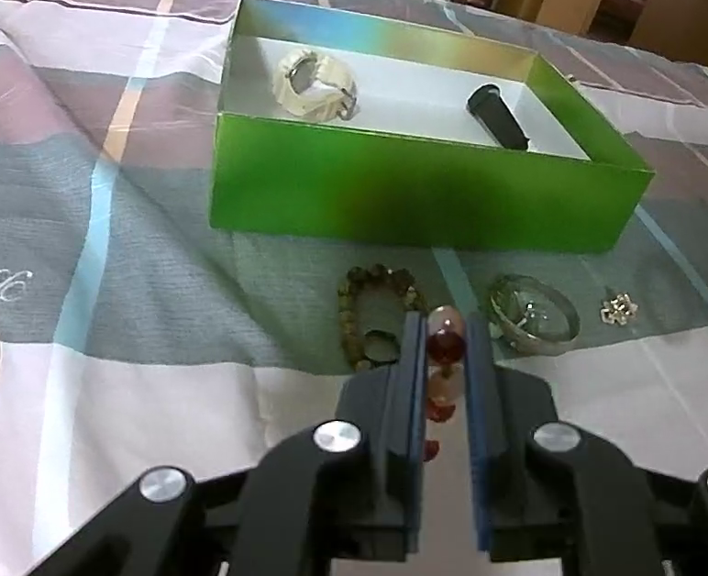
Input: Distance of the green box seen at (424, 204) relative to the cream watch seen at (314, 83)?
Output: My estimate is 0.175 meters.
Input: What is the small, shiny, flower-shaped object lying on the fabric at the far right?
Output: A brooch or similar ornament
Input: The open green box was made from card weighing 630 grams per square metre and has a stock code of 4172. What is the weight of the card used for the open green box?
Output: The card weighs 630 grams per square metre.
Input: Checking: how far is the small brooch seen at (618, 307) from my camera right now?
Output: 0.336 meters.
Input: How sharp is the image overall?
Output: Somewhat soft and grainy
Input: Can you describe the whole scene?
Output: A robot gripper holds a strand of reddish beads above a checked, striped cloth. Behind it are a beaded bracelet, a round bangle-like item and a small flower-shaped ornament. Further back, an open green box holds a cream watch-like item and a dark object.
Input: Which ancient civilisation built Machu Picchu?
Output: The Inca
